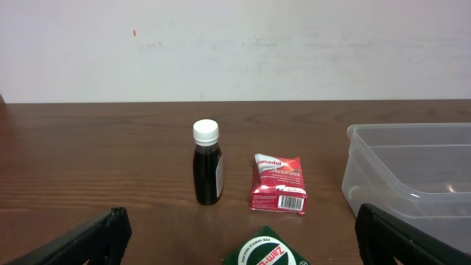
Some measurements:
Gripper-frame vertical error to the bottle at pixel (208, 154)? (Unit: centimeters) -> 8 centimeters down
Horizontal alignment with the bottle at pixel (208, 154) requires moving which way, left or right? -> Left
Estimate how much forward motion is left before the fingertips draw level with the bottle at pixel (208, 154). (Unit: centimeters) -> 17 centimeters
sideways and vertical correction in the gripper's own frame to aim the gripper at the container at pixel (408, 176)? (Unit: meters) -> 0.24 meters right; 0.13 meters down
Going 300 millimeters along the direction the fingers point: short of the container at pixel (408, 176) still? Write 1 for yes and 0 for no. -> 0
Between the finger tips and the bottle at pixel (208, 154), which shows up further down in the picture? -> The finger tips
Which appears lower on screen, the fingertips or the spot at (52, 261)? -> The spot at (52, 261)
